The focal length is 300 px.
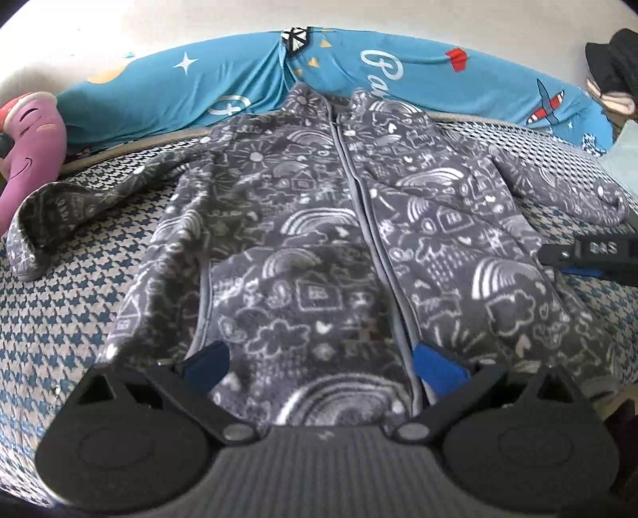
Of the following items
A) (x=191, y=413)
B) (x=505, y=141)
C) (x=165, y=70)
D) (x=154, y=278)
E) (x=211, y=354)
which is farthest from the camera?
(x=505, y=141)

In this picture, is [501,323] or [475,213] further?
[475,213]

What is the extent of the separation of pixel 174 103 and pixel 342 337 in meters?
0.51

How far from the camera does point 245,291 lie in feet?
0.60

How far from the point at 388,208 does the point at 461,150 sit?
20.4 centimetres

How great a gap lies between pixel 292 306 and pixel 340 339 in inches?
1.37

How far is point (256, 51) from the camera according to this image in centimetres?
40.3

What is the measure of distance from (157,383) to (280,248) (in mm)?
142

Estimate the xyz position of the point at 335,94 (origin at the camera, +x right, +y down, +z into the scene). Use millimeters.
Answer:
(18, -323, 463)

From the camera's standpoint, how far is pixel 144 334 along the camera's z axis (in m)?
0.16

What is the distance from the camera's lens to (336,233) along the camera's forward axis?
24.2cm

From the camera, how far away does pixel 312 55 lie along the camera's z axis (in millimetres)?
421

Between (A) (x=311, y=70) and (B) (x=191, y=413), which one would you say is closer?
(B) (x=191, y=413)

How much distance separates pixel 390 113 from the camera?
1.313 feet

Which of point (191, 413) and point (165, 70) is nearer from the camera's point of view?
point (191, 413)

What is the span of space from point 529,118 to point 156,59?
0.82 meters

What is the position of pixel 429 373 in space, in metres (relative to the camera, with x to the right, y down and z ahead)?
(0.043, 0.041, 0.114)

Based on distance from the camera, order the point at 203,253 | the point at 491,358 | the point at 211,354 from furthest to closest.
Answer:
the point at 203,253 > the point at 491,358 > the point at 211,354

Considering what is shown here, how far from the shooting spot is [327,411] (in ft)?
0.47

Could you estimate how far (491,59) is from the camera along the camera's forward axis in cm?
45.6

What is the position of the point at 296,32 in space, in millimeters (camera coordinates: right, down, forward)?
(-53, -437, 404)

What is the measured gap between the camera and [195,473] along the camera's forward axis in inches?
1.75

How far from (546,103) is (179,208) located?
84.4 centimetres
